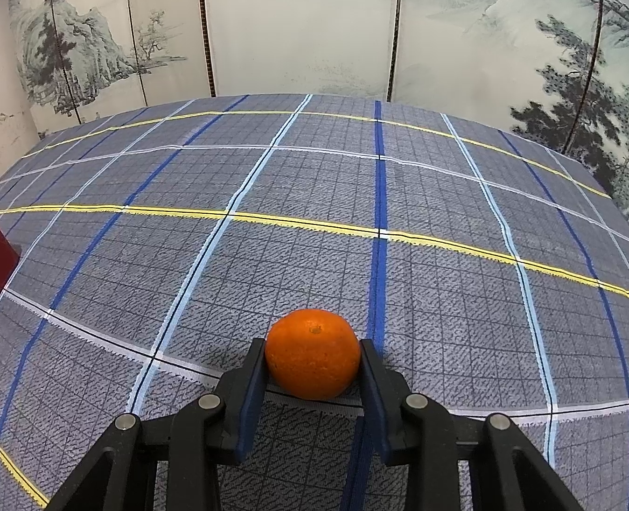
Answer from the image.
1. distance from camera to the spot at (333, 216)?
[a] 12.3 cm
[b] 29.9 cm
[c] 19.2 cm
[d] 46.7 cm
[c] 19.2 cm
2. Which of the spot at (131, 396) or the spot at (331, 500) is the shorter distance from the camera?
[a] the spot at (331, 500)
[b] the spot at (131, 396)
[a] the spot at (331, 500)
3. the depth at the spot at (321, 53)?
[a] 59.7 cm
[b] 35.6 cm
[a] 59.7 cm
4. Depth of the spot at (106, 333) from the viewer?
[a] 32.4 cm
[b] 20.2 cm
[c] 51.9 cm
[d] 12.6 cm
[d] 12.6 cm
